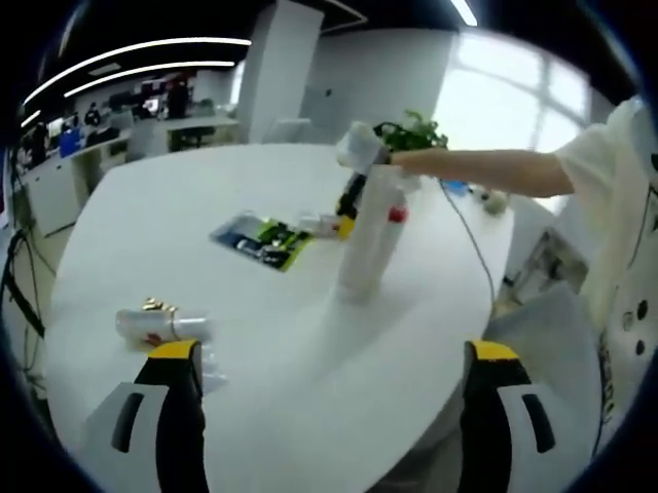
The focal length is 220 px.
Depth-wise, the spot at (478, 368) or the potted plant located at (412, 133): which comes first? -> the spot at (478, 368)
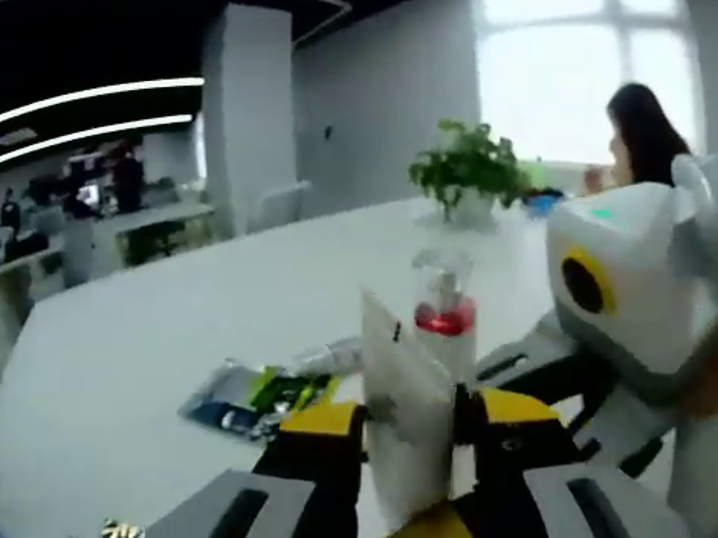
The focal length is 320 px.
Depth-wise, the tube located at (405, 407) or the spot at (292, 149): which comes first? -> the tube located at (405, 407)
